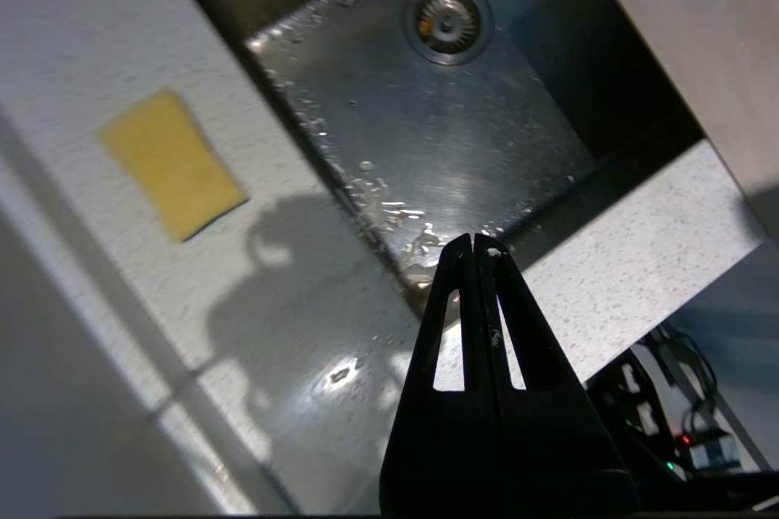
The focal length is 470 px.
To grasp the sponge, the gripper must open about 58 mm.
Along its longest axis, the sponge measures 102 mm.
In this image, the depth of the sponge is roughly 340 mm.
